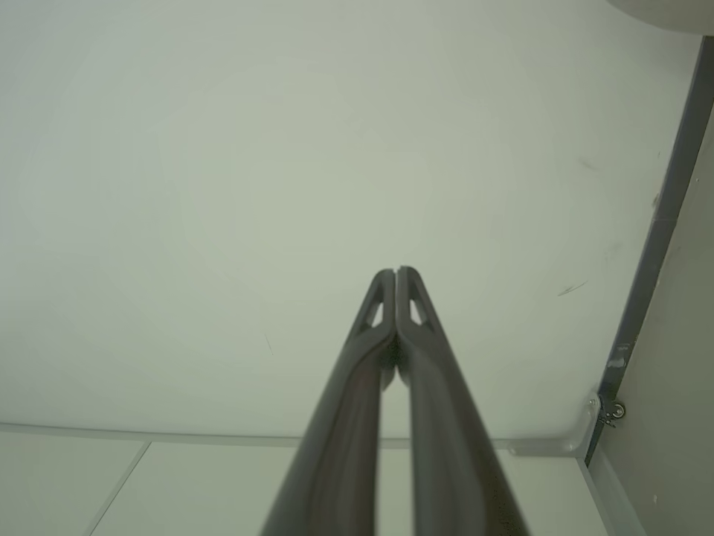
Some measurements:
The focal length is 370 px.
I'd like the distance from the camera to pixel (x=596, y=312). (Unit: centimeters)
~80.0cm
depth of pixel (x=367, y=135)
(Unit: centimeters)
~67.1cm
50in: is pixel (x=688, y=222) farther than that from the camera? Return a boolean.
False
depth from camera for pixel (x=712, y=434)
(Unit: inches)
~23.0in
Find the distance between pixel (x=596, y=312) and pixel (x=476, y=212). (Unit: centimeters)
~38.2cm
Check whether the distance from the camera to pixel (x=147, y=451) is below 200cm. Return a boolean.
True
